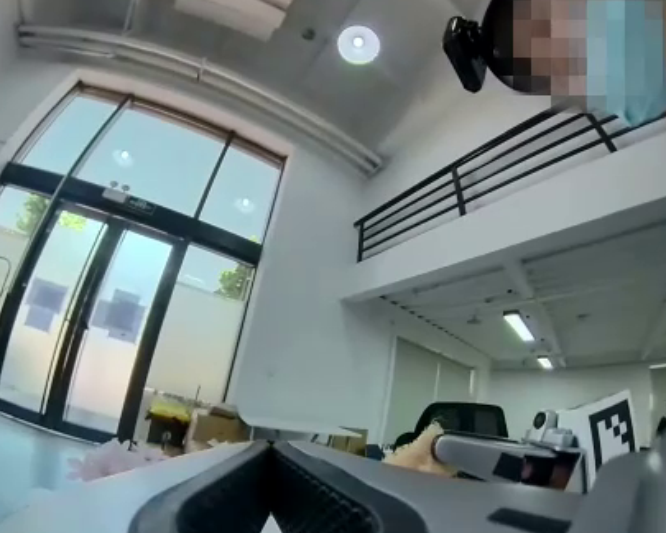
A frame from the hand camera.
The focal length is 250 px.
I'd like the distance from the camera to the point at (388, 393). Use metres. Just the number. 3.35
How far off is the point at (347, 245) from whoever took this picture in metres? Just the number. 3.72
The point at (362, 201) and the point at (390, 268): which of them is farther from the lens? point at (362, 201)
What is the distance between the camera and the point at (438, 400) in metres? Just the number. 4.26
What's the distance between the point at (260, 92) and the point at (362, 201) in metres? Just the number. 2.24
